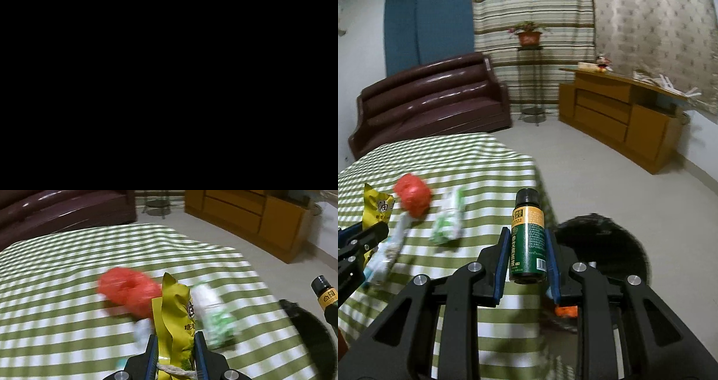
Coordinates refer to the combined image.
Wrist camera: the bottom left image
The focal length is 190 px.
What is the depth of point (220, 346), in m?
0.184
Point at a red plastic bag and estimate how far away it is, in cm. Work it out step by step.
Pixel: (128, 294)
Endpoints: (120, 306), (141, 272)
Apparent size = sqrt((141 - 120)^2 + (306 - 272)^2) = 40 px
Actual size: about 4.4 cm
Distance = focal length * actual size / apparent size = 190 * 4.4 / 40 = 20.9 cm
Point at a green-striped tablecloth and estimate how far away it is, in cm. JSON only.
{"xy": [19, 332], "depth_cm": 18.1}
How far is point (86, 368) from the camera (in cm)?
16.4
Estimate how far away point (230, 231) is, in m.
1.718
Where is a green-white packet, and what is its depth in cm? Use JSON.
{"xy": [215, 320], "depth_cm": 18.2}
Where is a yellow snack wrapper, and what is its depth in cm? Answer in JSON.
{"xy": [174, 332], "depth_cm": 10.5}
